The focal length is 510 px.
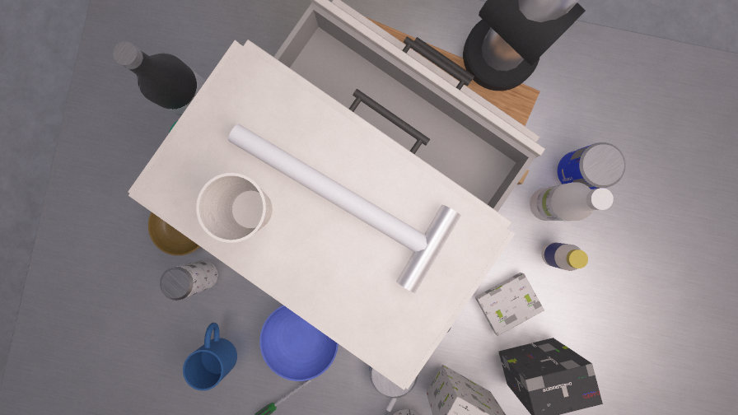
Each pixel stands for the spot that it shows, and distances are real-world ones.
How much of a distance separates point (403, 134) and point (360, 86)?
0.106 meters

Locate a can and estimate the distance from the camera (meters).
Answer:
(188, 279), 0.803 meters

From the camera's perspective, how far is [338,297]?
63.9 centimetres

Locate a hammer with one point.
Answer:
(357, 206)

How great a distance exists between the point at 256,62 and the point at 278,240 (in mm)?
227

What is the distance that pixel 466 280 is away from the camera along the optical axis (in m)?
0.638

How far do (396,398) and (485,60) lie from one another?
0.621 metres

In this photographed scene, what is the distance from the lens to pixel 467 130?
0.831m

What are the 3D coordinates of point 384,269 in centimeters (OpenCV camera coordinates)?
(1.9, 7.8, 63.9)

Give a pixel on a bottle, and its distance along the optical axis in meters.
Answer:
(161, 76), 0.714 meters

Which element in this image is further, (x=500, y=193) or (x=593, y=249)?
(x=593, y=249)

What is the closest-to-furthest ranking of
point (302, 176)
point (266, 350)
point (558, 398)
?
point (302, 176) → point (558, 398) → point (266, 350)

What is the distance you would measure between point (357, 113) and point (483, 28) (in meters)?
0.285

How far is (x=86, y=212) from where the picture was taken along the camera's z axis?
943mm

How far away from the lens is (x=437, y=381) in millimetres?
895

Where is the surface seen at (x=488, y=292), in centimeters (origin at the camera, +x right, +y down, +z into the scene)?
(21.2, 15.1, 90.5)

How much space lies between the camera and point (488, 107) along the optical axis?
0.842 meters

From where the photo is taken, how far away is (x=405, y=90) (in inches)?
32.83

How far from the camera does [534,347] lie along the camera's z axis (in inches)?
35.38

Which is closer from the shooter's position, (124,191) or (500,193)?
(500,193)
